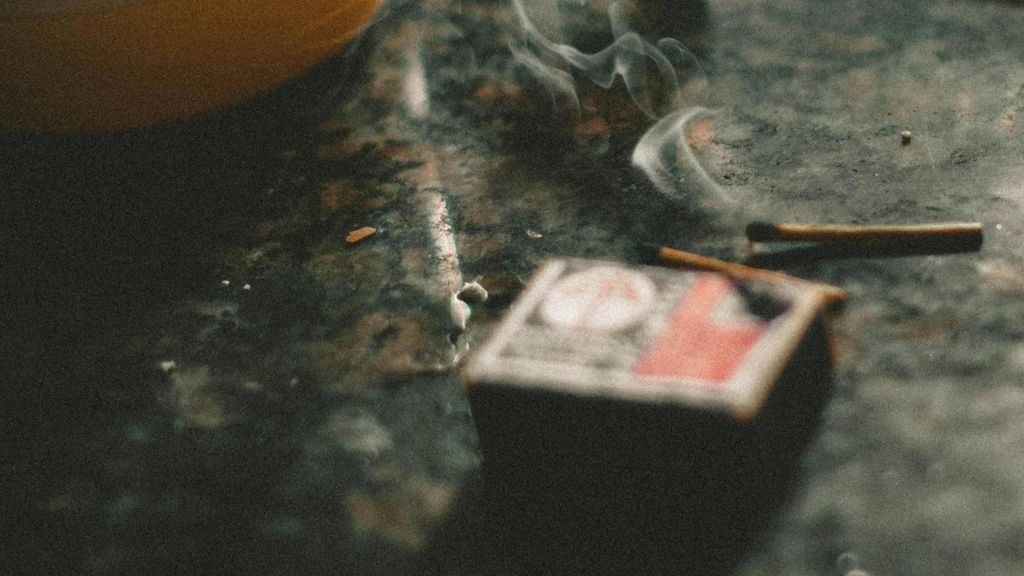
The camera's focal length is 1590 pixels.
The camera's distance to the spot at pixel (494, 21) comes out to 14.0 inches.
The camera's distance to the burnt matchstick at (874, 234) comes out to 10.9 inches.
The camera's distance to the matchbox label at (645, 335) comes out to 9.5 inches.
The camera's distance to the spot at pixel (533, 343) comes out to 9.5 inches.
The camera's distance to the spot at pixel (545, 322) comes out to 9.7 inches.
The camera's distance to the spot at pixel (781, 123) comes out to 12.2 inches.
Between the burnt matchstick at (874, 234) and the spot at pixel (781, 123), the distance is 1.7 inches.
